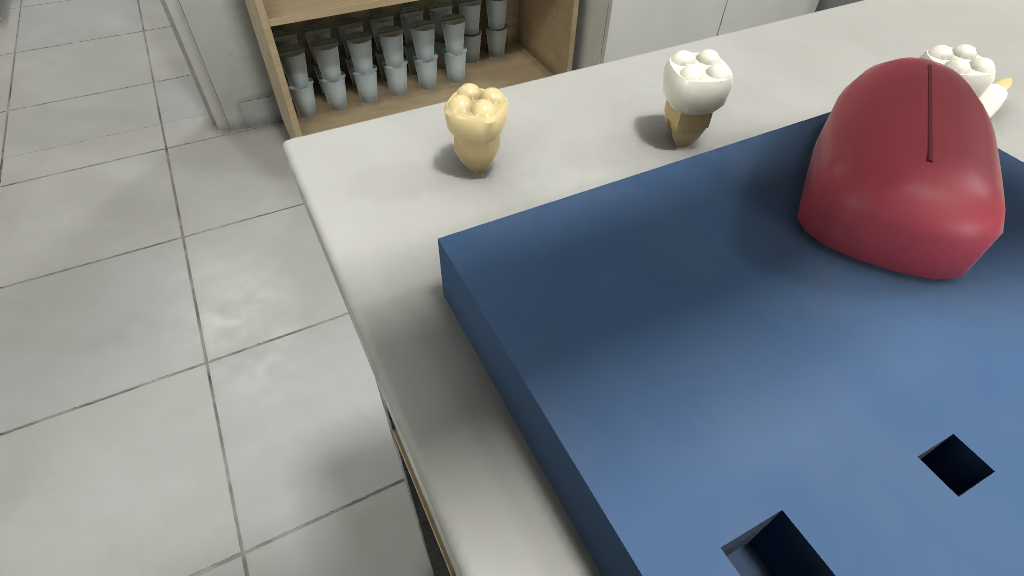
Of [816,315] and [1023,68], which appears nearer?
[816,315]

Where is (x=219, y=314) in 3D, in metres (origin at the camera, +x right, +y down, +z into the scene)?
(-0.622, 0.056, 1.207)

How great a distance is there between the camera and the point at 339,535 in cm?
91.5

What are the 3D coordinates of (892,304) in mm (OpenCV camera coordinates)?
(129, 6, 192)

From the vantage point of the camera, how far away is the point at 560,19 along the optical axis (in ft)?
5.241

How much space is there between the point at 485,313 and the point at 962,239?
0.156 meters

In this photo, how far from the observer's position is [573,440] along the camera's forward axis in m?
0.156

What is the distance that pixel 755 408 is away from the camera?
0.538 ft

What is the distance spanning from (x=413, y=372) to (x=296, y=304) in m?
1.110

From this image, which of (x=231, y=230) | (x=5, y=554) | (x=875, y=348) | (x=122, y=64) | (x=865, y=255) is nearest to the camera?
(x=875, y=348)

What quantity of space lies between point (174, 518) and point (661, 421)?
3.369 feet

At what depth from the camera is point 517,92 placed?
0.338m

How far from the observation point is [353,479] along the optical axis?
977 mm

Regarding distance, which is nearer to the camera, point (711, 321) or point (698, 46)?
point (711, 321)

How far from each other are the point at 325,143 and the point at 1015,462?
11.94 inches

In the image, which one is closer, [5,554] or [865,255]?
[865,255]

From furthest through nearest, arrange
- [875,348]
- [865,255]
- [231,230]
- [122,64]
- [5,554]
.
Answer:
[122,64] > [231,230] > [5,554] > [865,255] > [875,348]

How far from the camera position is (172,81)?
1.829 meters

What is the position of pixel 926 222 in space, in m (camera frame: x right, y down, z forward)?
(0.135, -0.021, 0.185)

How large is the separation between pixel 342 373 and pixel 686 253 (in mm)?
1010

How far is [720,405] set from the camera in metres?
0.164

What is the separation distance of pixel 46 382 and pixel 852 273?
1.360 m

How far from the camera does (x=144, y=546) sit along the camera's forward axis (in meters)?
0.897
